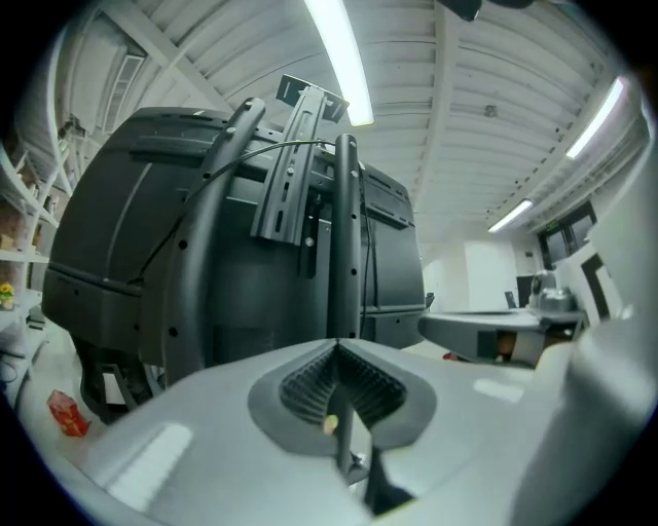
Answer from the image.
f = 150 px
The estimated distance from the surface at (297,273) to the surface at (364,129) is 73.5 in.
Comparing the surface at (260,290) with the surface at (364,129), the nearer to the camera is the surface at (260,290).
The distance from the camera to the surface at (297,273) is 10.9 in.
